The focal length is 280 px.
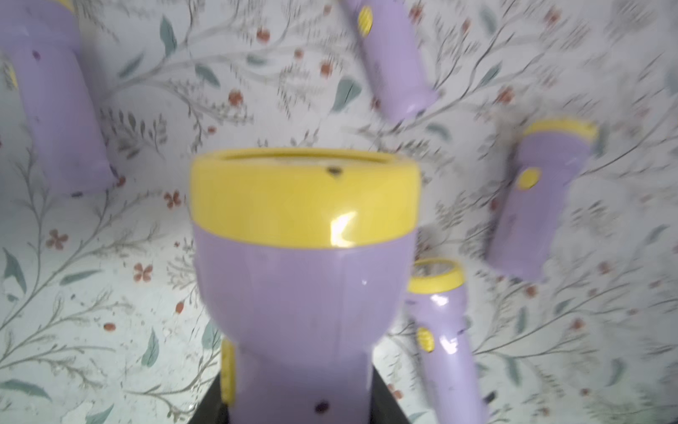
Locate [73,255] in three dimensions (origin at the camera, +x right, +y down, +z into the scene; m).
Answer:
(-0.185, 0.029, 0.173)

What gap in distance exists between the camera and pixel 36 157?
0.169m

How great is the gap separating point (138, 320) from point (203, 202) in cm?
18.4

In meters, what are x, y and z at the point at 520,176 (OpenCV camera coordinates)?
(0.147, -0.027, 0.258)

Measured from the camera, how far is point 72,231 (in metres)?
0.173

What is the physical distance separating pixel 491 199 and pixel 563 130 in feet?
0.220

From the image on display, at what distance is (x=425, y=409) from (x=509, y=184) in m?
0.188

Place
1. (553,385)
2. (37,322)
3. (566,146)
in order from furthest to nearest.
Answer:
(553,385), (566,146), (37,322)

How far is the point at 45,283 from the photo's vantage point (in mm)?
168

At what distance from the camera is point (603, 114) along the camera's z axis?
0.292 meters

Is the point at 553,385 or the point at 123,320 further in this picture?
the point at 553,385

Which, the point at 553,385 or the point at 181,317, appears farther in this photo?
the point at 553,385

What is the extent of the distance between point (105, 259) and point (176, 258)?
0.048m

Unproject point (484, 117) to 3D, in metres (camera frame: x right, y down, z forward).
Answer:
(0.120, -0.075, 0.259)

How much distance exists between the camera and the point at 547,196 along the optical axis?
0.787 ft

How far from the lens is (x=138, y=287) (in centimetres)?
18.3

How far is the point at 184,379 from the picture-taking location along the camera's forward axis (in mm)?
189

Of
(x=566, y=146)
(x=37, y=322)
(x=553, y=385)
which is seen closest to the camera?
(x=37, y=322)

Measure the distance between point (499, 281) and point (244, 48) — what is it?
272mm

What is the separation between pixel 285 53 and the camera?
0.712 ft

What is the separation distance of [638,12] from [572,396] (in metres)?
0.333

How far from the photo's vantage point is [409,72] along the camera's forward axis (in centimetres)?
20.6

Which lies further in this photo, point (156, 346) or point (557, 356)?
point (557, 356)
